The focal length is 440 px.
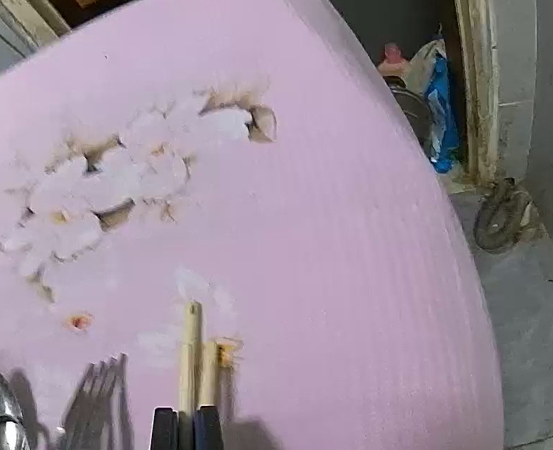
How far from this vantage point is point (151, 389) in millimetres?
142

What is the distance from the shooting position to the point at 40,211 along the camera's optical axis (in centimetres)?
25.0

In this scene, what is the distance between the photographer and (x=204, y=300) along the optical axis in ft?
0.526

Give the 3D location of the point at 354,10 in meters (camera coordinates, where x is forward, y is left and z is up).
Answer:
(1.026, -0.226, 0.557)

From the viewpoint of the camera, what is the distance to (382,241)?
6.18 inches

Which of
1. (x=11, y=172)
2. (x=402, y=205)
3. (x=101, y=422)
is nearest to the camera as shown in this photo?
(x=101, y=422)

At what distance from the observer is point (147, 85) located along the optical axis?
29.1cm

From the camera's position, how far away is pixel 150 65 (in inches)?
12.05

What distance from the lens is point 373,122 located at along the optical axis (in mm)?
195

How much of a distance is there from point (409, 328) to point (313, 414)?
0.041 m

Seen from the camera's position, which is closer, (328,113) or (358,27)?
(328,113)

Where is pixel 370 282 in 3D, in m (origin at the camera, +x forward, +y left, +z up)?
(0.148, -0.033, -0.019)

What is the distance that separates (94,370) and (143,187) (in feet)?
0.338

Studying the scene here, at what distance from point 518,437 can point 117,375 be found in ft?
2.735

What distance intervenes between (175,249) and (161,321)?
0.035 metres

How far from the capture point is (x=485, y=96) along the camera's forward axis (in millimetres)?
812

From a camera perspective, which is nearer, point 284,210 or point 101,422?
point 101,422

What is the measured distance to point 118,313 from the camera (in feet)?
0.556

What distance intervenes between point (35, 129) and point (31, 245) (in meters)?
0.143

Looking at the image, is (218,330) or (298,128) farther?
(298,128)

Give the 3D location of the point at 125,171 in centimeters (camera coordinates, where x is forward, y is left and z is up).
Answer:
(23.8, 8.4, 3.2)

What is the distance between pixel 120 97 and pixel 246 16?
11.0 centimetres

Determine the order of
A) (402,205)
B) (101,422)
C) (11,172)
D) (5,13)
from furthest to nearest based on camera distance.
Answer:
(5,13), (11,172), (402,205), (101,422)
